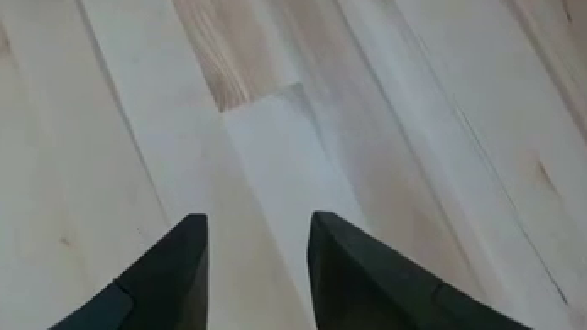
From where the picture was taken, pixel (569, 286) is about 0.268 m away.
distance from pixel (518, 259) to pixel (420, 143) is roughly 0.068 m
The depth of pixel (420, 143) is 0.275 m.
Pixel (477, 254) and pixel (347, 207) are 0.062 m apart.
Straight-line distance, pixel (569, 286) to pixel (427, 60): 0.122 m.
Along the camera's viewing axis, pixel (315, 122) is 0.272 m out.
Along the camera's viewing axis, pixel (518, 259) is 0.268 m out.
